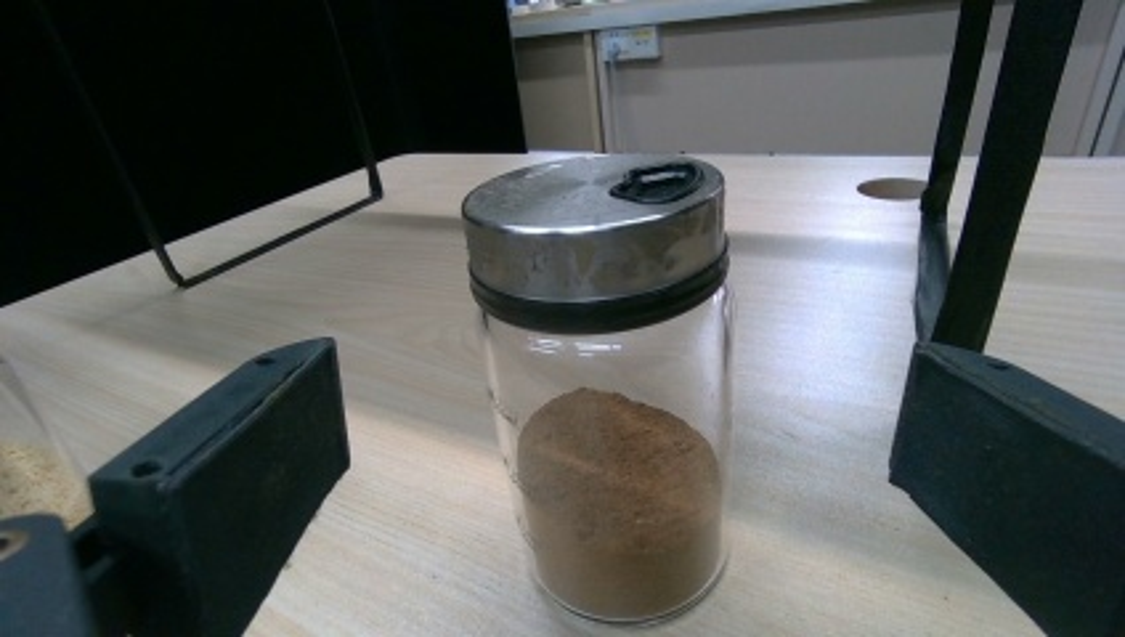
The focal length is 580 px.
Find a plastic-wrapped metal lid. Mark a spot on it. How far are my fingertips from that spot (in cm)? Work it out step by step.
Where the fingertips would meet: at (607, 353), depth ≈ 11.2 cm
Plastic-wrapped metal lid: at (595, 234), depth ≈ 10.0 cm
Ahead = object depth − fingertip depth = 10.0 − 11.2 = -1.2 cm
Right of the fingertips ≈ -0.3 cm
Down from the fingertips ≈ -2.1 cm
Distance = √(ahead² + right² + down²) = √((-1.2)² + (-0.3)² + (-2.1)²) = 2.4 cm
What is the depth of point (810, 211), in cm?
38.1
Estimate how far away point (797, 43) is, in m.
1.433
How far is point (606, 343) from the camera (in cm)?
10.9
